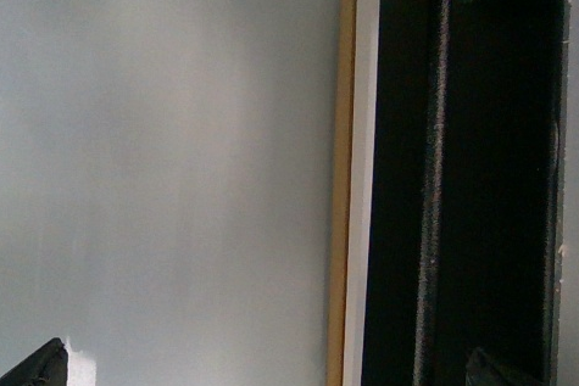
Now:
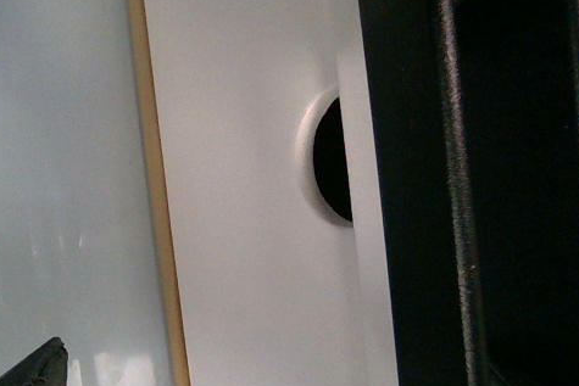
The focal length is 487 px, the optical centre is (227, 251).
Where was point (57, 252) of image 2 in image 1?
[277, 253]
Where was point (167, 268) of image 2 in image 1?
[341, 278]
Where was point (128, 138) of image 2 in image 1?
[328, 182]
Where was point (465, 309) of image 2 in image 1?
on the gripper
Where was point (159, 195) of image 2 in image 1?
[343, 226]
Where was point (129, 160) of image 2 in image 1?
[326, 198]
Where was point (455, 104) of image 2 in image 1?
on the gripper
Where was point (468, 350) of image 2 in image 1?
on the gripper
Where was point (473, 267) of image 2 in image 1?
on the gripper
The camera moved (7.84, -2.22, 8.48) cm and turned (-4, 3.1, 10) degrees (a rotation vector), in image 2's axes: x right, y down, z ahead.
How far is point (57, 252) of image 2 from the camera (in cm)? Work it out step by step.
Match in image 1: (277, 253)
Lens distortion: small
Corrected for the turn = (277, 253) rotated by (4, -3.1, -10) degrees = (247, 213)
Disparity in x = 247 − 57 = 190 px
Pixels from centre = 247 − 227 = 20 px
Depth = (focal length × move right − pixels from centre × move ahead) ÷ disparity = (487 × 7.84 − 20 × 8.48) ÷ 190 = (3818.08 − 169.6) ÷ 190 = 3648.48 ÷ 190 = 19.2 cm
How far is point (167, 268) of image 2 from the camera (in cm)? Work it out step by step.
Match in image 1: (341, 278)
Lens distortion: small
Corrected for the turn = (341, 278) rotated by (4, -3.1, -10) degrees = (314, 226)
Disparity in x = 314 − 167 = 147 px
Pixels from centre = 314 − 227 = 87 px
Depth = (focal length × move right − pixels from centre × move ahead) ÷ disparity = (487 × 7.84 − 87 × 8.48) ÷ 147 = (3818.08 − 737.76) ÷ 147 = 3080.32 ÷ 147 = 21.0 cm
